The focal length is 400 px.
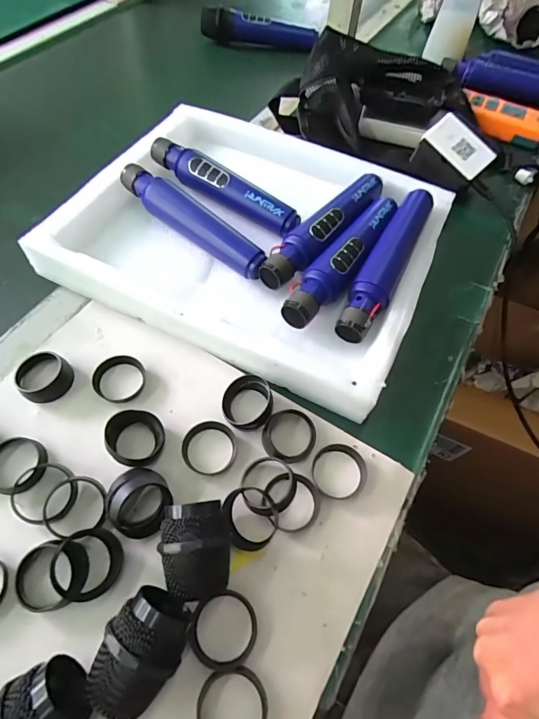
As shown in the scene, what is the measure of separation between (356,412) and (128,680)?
23.2cm

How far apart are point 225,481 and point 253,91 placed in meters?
0.72

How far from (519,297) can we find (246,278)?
50.7 cm

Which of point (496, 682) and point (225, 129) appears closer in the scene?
point (496, 682)

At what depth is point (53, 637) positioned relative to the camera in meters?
0.26

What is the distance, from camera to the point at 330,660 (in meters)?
0.26

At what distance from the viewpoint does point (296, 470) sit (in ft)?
1.07

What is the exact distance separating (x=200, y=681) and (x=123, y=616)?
0.07 m

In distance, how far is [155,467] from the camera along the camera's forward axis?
0.32m

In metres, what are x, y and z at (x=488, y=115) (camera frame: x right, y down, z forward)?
(0.311, -0.346, 0.561)

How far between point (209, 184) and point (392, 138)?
292 mm

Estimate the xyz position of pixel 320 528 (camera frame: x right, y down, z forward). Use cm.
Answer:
(3.9, 12.9, 30.2)

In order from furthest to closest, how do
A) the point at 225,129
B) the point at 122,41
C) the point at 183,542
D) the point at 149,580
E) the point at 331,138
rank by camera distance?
the point at 122,41 → the point at 331,138 → the point at 225,129 → the point at 149,580 → the point at 183,542

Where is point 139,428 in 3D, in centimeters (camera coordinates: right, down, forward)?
(-11.0, 5.9, 33.4)

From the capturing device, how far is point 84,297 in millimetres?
400

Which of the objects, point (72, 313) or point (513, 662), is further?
point (72, 313)

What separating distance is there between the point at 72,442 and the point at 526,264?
0.66 metres

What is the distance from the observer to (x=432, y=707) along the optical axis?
1.046 feet

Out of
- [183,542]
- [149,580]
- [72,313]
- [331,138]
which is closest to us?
[183,542]

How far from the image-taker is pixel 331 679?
26.0cm

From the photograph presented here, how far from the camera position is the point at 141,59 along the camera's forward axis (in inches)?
31.24

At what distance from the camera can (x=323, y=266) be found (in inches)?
14.20

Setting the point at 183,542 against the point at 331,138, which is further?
the point at 331,138
